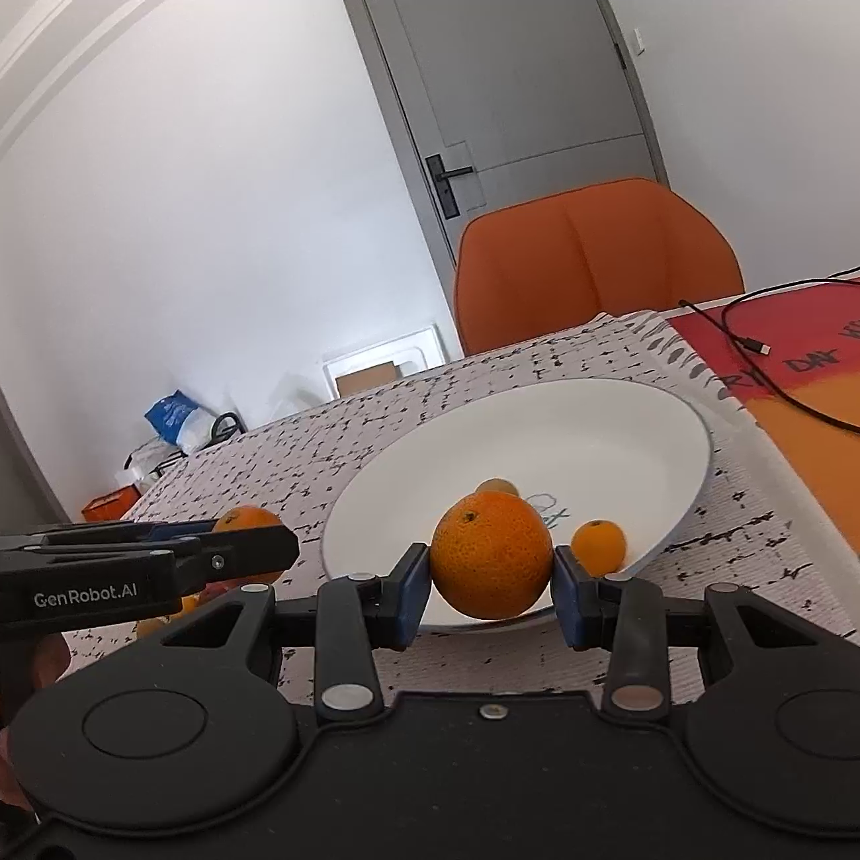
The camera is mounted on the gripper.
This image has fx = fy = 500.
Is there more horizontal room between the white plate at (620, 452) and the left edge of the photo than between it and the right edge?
yes

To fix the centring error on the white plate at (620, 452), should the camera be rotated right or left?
right

